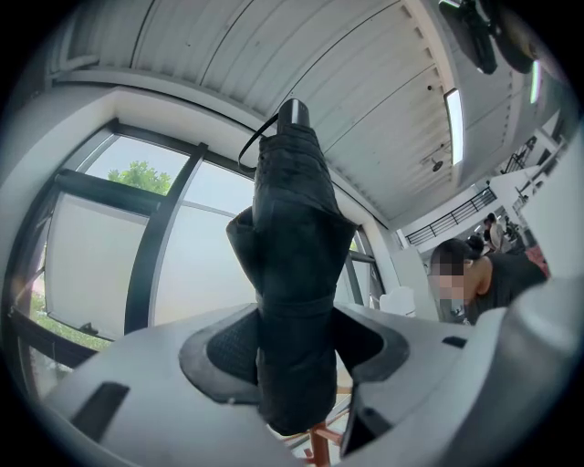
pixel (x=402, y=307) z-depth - 0.73 m.
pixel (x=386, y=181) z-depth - 1.94 m.
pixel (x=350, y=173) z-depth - 1.79 m.
